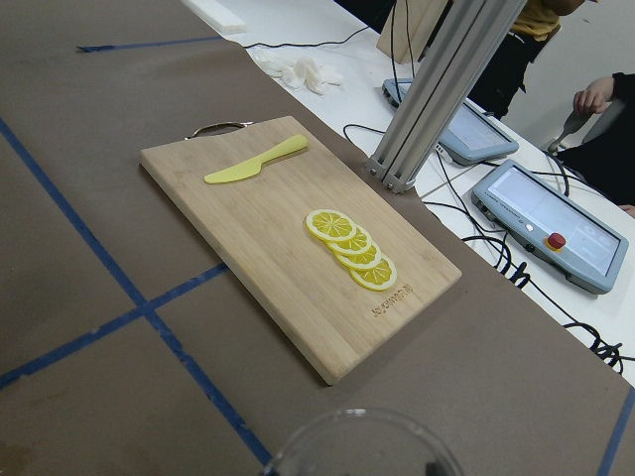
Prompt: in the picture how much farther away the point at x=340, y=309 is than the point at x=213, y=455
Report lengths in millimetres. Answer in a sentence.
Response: Measured from the camera, the point at x=340, y=309 sits behind the point at x=213, y=455 by 111 millimetres.

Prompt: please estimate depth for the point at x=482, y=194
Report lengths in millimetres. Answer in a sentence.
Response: The camera depth at the point at x=482, y=194 is 881 millimetres.

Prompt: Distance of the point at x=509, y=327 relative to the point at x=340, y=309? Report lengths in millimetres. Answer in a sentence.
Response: From the point at x=340, y=309 to the point at x=509, y=327 it is 226 millimetres.

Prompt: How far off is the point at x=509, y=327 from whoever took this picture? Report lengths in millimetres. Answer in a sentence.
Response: The camera's distance to the point at x=509, y=327 comes out to 546 millimetres.

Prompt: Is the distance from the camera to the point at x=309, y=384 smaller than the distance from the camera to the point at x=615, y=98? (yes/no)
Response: Yes.

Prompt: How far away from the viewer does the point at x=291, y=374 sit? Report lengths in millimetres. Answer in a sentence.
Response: The distance between the lens and the point at x=291, y=374 is 412 millimetres.

